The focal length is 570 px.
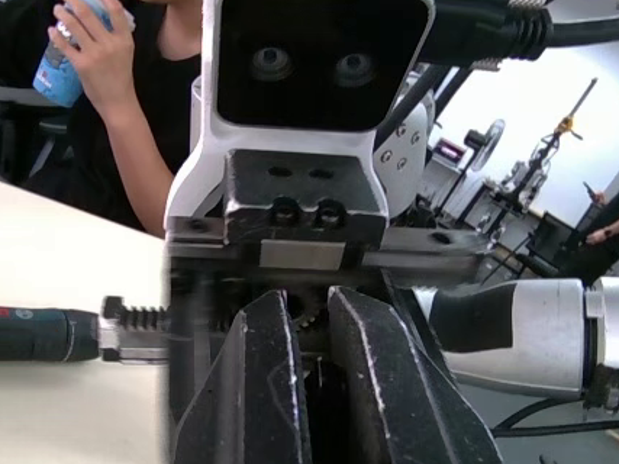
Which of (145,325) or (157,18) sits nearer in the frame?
(145,325)

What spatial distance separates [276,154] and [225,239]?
2.8 cm

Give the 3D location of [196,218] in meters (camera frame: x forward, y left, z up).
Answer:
(0.148, 0.030, 0.004)

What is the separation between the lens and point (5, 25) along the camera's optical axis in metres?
0.883

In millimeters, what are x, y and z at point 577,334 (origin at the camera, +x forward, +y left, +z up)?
(310, -142, -54)

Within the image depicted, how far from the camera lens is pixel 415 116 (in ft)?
0.769

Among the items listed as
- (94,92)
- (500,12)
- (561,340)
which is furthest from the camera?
(94,92)

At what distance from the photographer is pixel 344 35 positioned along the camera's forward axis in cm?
11.9

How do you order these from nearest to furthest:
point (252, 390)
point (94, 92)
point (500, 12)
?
1. point (252, 390)
2. point (500, 12)
3. point (94, 92)

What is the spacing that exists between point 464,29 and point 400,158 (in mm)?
117

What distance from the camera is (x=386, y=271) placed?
13.9 cm

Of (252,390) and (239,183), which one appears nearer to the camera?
(252,390)

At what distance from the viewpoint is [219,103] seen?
134 millimetres

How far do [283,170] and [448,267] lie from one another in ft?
0.156

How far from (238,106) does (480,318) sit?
0.233m

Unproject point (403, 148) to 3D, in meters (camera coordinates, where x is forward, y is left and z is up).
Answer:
(0.242, -0.038, 0.034)

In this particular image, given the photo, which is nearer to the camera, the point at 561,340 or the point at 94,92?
the point at 561,340

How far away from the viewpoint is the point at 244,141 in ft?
0.473

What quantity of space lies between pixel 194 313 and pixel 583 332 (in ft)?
0.827

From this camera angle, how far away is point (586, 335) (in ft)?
1.012

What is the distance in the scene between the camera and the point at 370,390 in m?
0.065

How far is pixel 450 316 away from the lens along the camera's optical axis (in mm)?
331

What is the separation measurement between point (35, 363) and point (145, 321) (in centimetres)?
28.7
